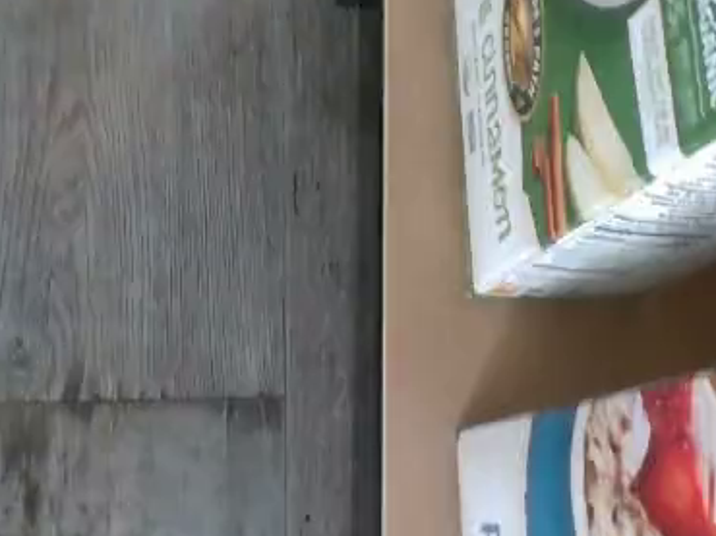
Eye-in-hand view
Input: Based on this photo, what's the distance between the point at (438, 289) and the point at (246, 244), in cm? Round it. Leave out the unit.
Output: 11
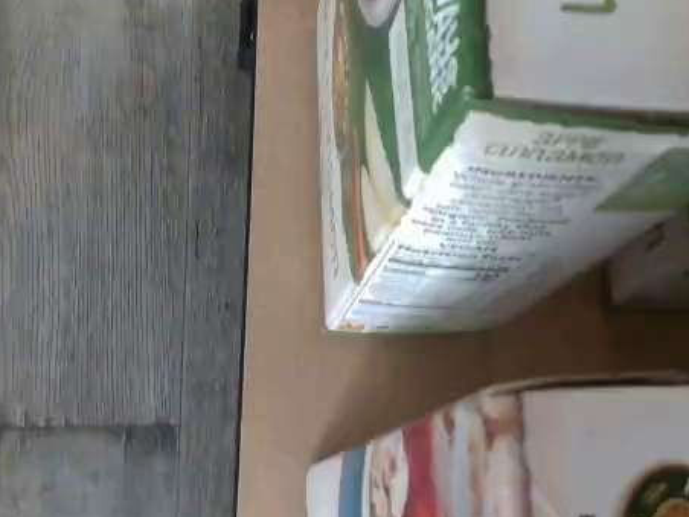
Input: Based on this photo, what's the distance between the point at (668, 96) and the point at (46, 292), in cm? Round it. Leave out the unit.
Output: 33
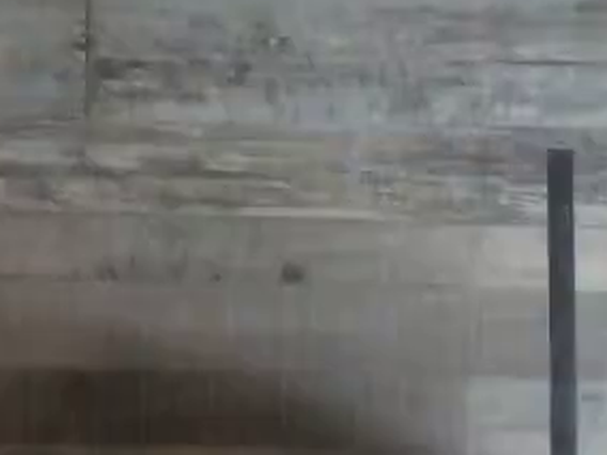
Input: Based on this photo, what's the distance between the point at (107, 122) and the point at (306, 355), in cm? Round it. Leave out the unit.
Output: 23
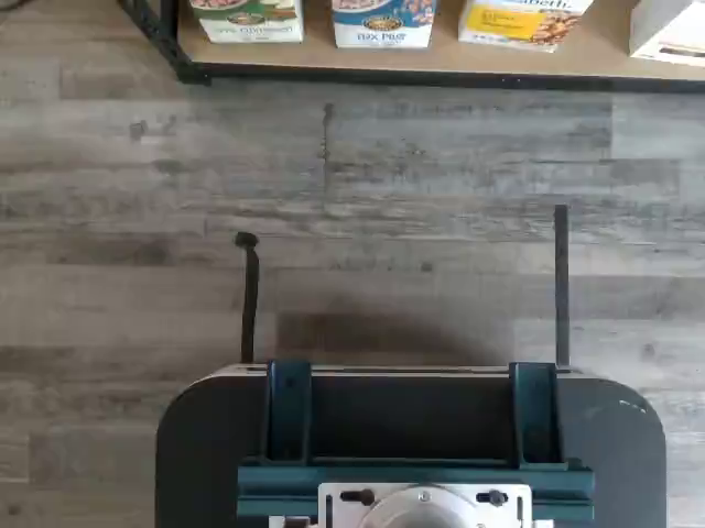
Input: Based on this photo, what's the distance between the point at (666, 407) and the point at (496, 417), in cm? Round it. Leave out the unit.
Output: 45
